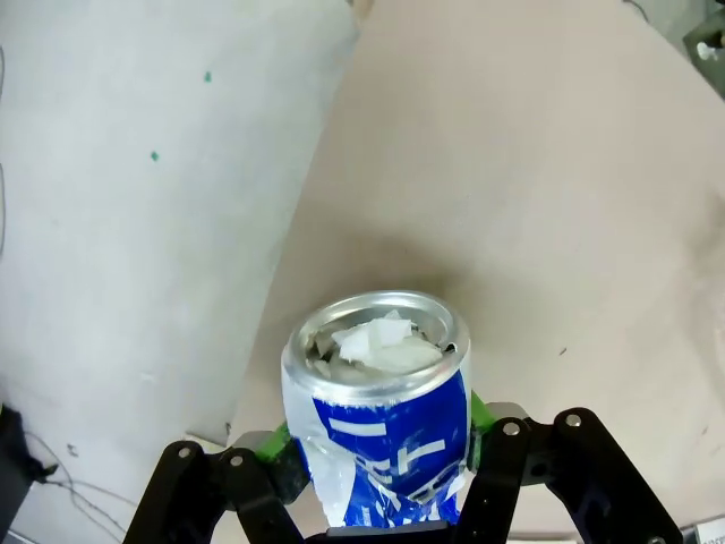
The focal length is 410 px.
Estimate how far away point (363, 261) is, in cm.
15.1
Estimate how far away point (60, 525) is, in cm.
157.7
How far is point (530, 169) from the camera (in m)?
0.14
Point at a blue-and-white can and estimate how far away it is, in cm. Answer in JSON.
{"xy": [383, 442], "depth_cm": 10.3}
